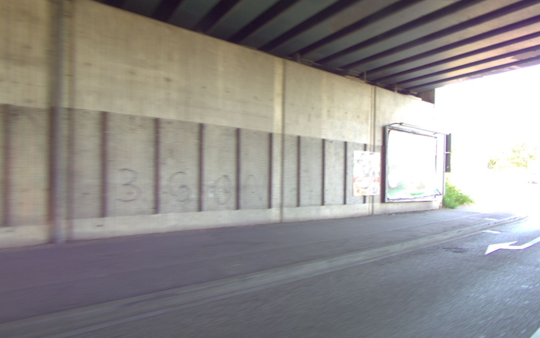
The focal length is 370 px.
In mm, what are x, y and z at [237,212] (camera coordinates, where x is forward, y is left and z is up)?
(9386, 809, -1047)

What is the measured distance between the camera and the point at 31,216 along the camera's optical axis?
6.67m

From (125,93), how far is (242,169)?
3241mm

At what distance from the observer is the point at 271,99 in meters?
10.1

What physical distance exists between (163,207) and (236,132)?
8.38ft

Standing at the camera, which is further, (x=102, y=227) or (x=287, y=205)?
(x=287, y=205)

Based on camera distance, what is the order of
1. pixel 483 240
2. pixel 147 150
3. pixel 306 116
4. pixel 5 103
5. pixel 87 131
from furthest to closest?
pixel 306 116 → pixel 483 240 → pixel 147 150 → pixel 87 131 → pixel 5 103

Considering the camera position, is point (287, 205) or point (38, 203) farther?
point (287, 205)

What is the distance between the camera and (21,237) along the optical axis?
656 cm

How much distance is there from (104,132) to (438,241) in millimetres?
7787

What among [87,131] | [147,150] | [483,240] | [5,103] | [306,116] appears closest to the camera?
[5,103]

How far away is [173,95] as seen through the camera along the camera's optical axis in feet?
27.5

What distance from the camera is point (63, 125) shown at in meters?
7.03

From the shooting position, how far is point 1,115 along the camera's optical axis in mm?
6413

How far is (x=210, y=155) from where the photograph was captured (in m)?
8.95

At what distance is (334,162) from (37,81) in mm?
8036

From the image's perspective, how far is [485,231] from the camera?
10.5m

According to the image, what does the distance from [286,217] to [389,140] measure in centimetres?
538

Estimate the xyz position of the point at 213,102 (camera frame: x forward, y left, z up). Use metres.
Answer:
(9.00, 1.35, 1.53)

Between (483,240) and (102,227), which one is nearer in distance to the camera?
(102,227)

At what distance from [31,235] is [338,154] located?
840 cm

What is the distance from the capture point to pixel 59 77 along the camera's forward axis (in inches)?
271

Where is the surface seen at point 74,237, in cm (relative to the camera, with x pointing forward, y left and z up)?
(708, 368, -124)
